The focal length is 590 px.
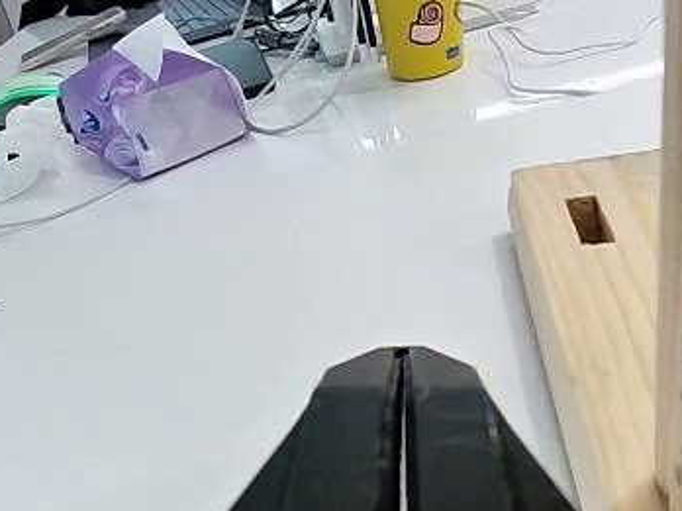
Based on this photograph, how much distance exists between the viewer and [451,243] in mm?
303

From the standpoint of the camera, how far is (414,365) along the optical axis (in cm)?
8.6

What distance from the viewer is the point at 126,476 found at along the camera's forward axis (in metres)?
0.225

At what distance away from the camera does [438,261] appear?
0.292 meters

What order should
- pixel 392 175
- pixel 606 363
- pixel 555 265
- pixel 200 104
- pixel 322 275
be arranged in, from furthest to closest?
pixel 200 104 → pixel 392 175 → pixel 322 275 → pixel 555 265 → pixel 606 363

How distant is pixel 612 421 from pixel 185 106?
0.415 m

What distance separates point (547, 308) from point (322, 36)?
51.2cm

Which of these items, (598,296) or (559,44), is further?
(559,44)

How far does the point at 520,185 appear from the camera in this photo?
0.819 feet

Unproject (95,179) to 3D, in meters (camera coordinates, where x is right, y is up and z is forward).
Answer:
(-0.194, 0.058, 0.505)

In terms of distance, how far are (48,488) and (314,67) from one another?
497mm

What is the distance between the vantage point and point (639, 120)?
0.369 metres

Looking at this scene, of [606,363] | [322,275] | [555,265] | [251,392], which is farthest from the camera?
[322,275]

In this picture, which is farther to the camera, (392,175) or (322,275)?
(392,175)

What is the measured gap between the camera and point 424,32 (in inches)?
20.14

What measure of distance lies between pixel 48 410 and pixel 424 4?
1.332 feet

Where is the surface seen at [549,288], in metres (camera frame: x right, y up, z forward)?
(0.068, -0.011, 0.188)

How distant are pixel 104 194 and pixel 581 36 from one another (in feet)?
1.366

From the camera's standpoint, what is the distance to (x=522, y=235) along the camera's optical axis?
23.5 centimetres

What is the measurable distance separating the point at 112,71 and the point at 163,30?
5.5 cm

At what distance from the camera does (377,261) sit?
306mm

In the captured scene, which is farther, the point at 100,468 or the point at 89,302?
the point at 89,302

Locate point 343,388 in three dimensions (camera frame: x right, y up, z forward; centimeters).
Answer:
(0.0, -1.8, 8.0)
